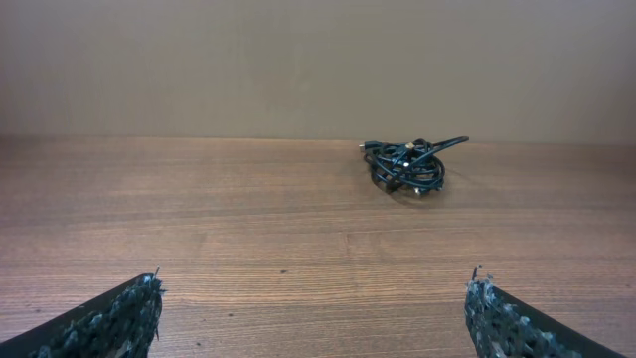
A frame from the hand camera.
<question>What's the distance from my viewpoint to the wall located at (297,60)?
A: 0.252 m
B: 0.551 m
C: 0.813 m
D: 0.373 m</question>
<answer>B</answer>
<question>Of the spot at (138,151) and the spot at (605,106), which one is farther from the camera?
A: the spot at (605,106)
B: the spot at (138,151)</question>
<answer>A</answer>
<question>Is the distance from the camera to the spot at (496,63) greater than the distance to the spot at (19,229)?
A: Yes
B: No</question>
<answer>A</answer>
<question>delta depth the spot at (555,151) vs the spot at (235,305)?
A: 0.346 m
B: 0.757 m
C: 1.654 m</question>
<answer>A</answer>
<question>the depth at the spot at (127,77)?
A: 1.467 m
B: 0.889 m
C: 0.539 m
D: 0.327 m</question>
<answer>C</answer>
